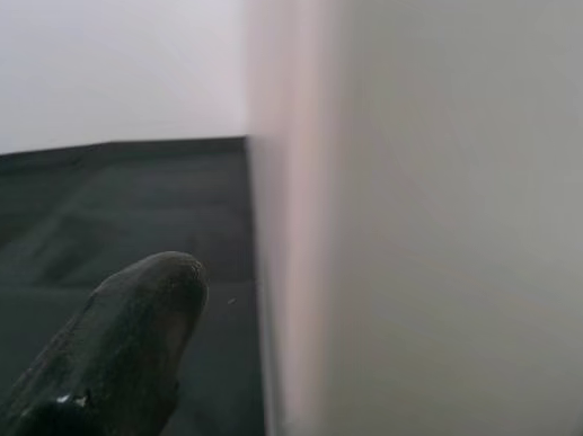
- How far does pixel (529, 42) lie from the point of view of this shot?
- It's 2.4 in away.
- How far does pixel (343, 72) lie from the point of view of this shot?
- It's 2.7 in away.
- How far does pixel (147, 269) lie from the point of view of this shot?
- It's 3.0 in away.
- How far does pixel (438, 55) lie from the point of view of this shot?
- It's 2.5 in away.
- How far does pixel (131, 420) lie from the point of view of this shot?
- It's 2.5 in away.
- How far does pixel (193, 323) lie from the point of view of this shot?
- It's 3.5 in away.
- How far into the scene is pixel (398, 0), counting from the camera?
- Somewhere near 2.4 in.
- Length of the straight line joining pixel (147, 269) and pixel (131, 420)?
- Close to 0.9 in.
